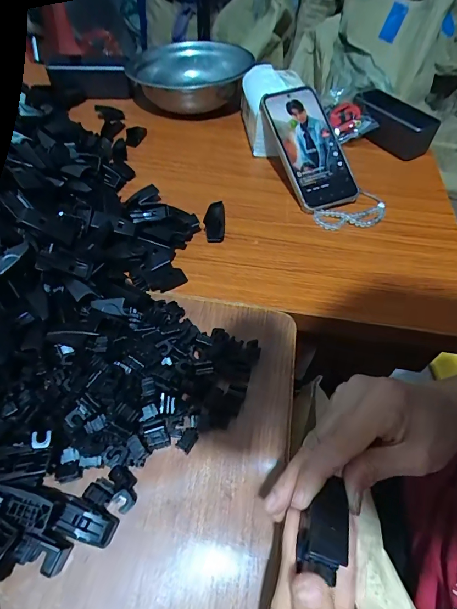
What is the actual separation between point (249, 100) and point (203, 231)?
8.82 inches

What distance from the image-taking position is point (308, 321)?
36.4cm

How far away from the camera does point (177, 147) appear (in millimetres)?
522

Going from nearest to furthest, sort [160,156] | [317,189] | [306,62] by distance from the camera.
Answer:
[317,189] < [160,156] < [306,62]

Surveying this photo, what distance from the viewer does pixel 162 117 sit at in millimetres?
576

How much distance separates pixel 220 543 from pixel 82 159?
0.433 m

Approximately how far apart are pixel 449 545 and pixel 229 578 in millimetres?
168

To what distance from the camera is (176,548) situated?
0.238m

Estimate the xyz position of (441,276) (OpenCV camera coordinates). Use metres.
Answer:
(0.238, -0.031, 0.394)

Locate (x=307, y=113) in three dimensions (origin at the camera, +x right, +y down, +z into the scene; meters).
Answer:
(0.105, -0.252, 0.467)

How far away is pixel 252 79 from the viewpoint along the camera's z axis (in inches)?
19.76

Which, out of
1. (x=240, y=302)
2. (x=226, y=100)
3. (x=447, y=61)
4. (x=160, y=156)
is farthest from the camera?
(x=447, y=61)

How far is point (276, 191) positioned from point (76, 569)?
443mm

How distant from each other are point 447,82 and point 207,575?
2.140 metres

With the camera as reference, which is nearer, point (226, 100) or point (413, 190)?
point (413, 190)

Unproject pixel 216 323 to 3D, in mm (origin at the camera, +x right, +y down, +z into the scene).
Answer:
(-12, 19, 344)

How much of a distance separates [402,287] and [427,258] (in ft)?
0.203

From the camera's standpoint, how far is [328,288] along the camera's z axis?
37.9 cm

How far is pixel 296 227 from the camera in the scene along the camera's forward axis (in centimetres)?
43.5

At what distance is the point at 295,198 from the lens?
459 mm

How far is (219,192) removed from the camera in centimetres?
46.5
